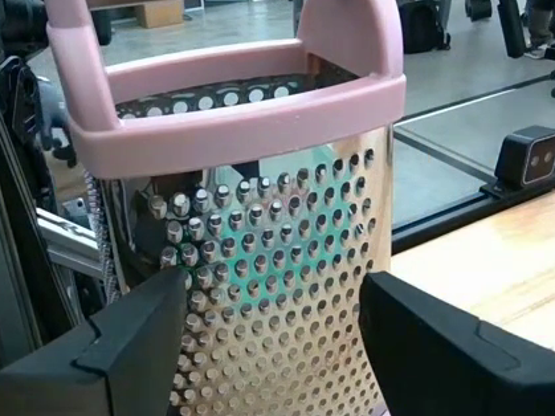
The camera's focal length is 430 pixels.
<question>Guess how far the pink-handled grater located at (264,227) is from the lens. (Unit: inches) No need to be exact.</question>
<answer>6</answer>
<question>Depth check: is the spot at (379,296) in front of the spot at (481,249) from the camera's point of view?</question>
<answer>Yes</answer>
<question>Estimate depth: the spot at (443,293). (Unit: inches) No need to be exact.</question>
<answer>13</answer>
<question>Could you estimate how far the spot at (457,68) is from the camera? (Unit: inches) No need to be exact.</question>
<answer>140</answer>
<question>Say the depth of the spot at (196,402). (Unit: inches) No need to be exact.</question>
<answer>6</answer>
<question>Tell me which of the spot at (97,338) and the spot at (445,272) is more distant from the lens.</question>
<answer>spot at (445,272)</answer>
